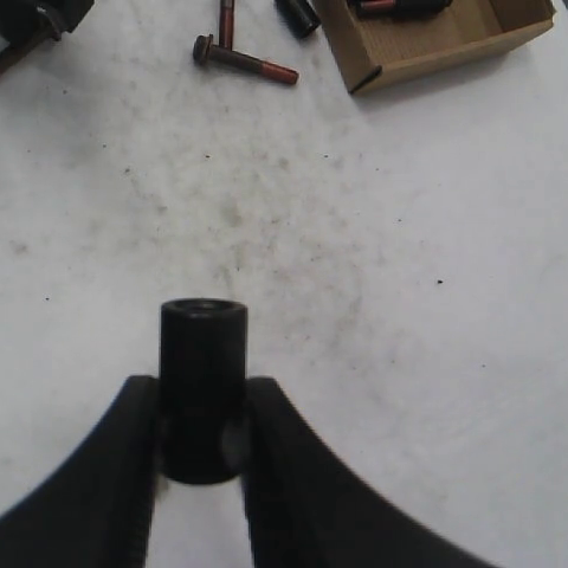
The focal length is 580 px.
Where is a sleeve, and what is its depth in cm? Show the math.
Location: (204, 342)
Edges: (204, 298), (204, 484)
Apparent size = 484 - 298 = 186 px
True size: about 3.6 cm
Distance = focal length * true size / apparent size = 580 * 3.6 / 186 = 11.2 cm
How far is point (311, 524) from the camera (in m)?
0.069
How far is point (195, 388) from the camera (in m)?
0.110
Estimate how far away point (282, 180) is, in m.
0.392
